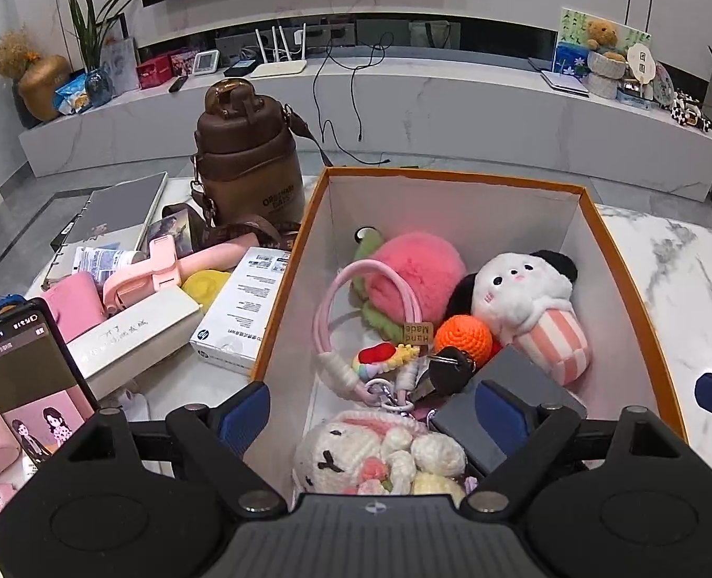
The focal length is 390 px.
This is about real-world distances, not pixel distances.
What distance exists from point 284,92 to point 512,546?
56.62 inches

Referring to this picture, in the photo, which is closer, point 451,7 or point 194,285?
point 194,285

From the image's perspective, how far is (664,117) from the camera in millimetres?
1030

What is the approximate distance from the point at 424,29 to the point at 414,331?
1440 millimetres

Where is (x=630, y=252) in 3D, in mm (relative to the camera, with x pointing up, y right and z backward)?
(46, 330, -387)

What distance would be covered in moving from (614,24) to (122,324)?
169.3 centimetres

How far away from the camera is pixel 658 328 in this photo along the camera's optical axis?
31.1cm

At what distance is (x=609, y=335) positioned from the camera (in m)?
0.227

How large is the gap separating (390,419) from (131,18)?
6.465 ft

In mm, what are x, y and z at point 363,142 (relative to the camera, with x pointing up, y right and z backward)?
(531, 25, -1352)

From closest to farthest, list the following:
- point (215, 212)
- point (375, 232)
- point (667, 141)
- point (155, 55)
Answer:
point (375, 232) → point (215, 212) → point (667, 141) → point (155, 55)

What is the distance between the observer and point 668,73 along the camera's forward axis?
3.432 ft

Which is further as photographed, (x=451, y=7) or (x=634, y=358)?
(x=451, y=7)

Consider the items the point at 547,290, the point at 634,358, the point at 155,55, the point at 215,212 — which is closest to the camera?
the point at 634,358

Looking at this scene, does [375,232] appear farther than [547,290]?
Yes

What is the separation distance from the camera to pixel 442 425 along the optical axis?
0.710ft

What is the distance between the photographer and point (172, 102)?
1.316 m

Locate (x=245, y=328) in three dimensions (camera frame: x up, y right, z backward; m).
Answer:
(-0.031, -0.087, -0.301)

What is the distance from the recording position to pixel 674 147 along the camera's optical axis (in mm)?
1058

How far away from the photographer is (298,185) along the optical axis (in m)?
0.416

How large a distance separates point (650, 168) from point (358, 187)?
4.831 ft

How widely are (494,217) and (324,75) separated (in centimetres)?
112.6

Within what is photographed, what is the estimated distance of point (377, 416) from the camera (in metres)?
0.239
